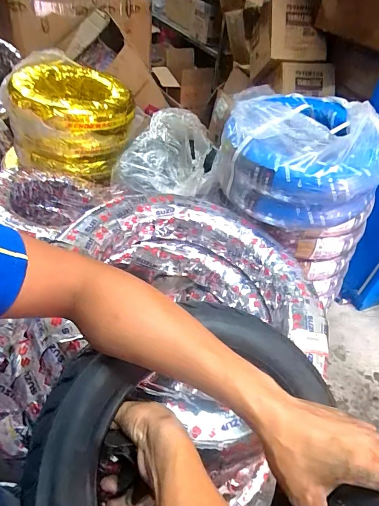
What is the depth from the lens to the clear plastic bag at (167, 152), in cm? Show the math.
Opposite edges: (112, 173), (210, 173)
Actual size across the view ≈ 29.8 cm
Size in pixels = 210 − 112 = 98 px
Focal length ≈ 350 px
Depth = focal length × actual size ÷ size in pixels = 350 × 29.8 ÷ 98 = 106.4 cm
